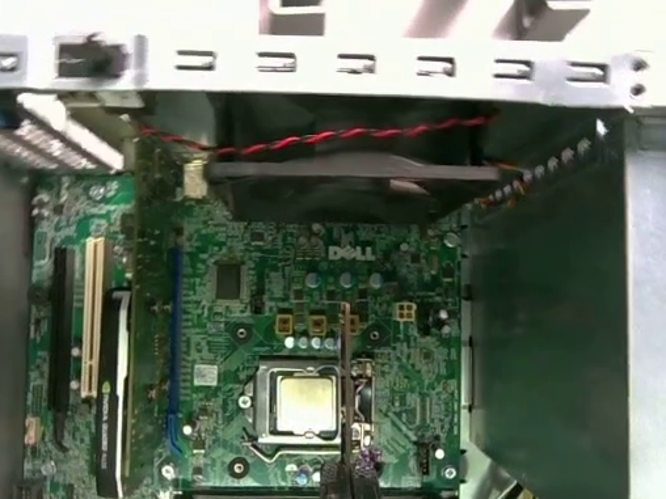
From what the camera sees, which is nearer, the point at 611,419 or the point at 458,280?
the point at 611,419

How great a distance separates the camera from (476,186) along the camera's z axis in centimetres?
17.1

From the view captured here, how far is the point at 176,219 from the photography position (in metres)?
0.284

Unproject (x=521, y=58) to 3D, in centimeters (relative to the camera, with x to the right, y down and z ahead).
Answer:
(5.2, -5.3, 14.9)

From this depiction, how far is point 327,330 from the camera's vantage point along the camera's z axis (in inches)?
11.53

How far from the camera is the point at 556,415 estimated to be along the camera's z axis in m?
0.200

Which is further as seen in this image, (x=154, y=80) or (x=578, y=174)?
(x=578, y=174)

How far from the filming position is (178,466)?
28.0 centimetres

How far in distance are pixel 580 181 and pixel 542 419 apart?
3.83 inches

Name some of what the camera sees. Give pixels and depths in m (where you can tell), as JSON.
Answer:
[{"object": "ram", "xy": [346, 350]}, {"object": "expansion card", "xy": [114, 388], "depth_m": 0.216}, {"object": "black slot rails", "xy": [319, 495]}, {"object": "processor", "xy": [299, 401], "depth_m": 0.283}]

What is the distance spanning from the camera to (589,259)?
182 millimetres

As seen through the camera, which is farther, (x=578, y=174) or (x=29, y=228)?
(x=29, y=228)

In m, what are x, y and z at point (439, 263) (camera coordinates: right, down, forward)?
(0.061, 0.009, 0.302)

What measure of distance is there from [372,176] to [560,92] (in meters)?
0.057

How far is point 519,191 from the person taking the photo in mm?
240

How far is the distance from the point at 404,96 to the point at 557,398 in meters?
0.131

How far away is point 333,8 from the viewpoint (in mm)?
322

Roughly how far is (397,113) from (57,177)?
8.82 inches
